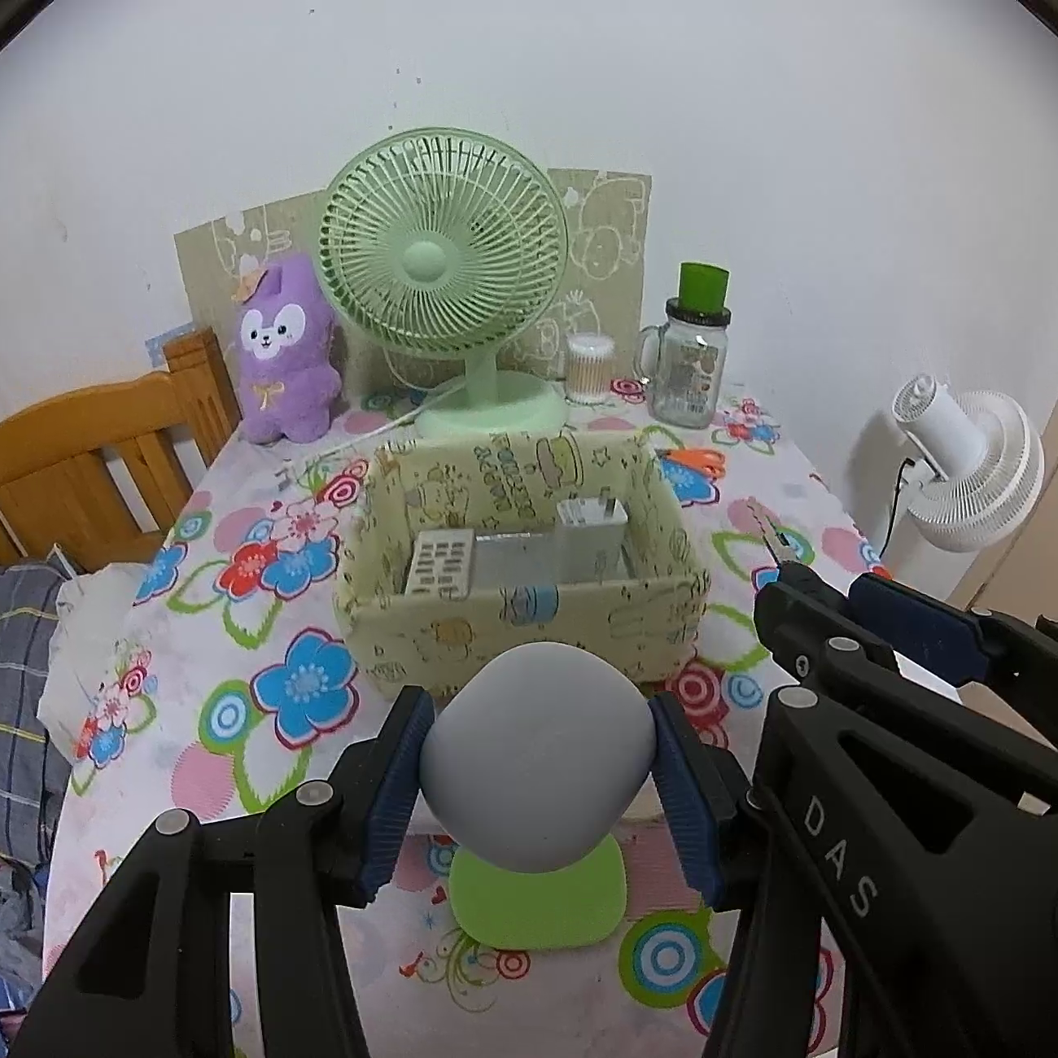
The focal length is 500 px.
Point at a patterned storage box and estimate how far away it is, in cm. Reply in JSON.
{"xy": [504, 483], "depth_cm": 37.5}
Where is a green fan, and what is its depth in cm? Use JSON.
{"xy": [440, 237], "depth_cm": 31.7}
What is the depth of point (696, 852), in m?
0.069
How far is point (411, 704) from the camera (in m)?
0.107
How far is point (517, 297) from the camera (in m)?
0.372
